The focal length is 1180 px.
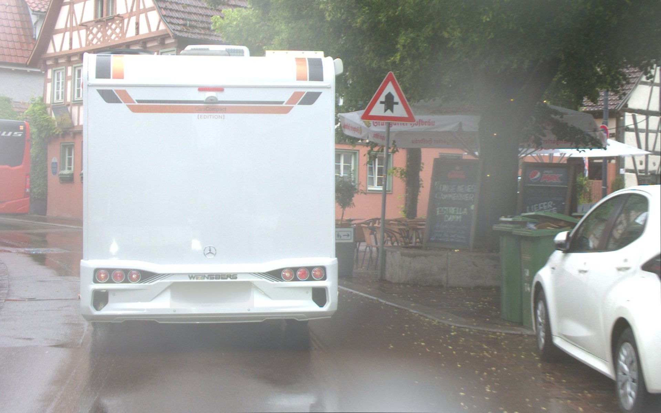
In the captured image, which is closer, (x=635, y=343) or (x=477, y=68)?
(x=635, y=343)

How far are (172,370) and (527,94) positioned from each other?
30.0ft

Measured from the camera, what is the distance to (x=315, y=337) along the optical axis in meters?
11.3

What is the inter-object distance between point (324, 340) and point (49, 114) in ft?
101

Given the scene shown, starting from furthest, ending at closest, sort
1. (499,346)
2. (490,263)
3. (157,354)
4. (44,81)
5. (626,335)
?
(44,81), (490,263), (499,346), (157,354), (626,335)

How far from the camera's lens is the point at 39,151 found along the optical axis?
3337 centimetres

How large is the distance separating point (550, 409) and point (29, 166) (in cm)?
2710

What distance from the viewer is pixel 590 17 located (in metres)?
14.2

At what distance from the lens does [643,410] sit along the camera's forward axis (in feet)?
23.2

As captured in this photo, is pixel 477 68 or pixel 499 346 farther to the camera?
pixel 477 68

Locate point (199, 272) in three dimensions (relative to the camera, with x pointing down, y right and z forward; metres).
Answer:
(0.59, -1.09, 9.96)

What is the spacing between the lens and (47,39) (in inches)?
1910

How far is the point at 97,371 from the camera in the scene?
384 inches

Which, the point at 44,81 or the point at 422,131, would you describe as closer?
the point at 422,131

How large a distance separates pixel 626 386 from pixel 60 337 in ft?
19.3

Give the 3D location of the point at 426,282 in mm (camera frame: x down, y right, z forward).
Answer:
(1115, 1370, 16518)

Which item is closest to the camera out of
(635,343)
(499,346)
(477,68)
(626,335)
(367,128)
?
(635,343)

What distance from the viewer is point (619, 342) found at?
758 cm

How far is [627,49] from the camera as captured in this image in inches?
585

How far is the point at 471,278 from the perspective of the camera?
16.6 m

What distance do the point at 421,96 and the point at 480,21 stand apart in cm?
605

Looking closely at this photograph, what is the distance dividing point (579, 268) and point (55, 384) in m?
4.26

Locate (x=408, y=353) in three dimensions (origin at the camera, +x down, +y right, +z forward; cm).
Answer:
(134, 71, 1052)
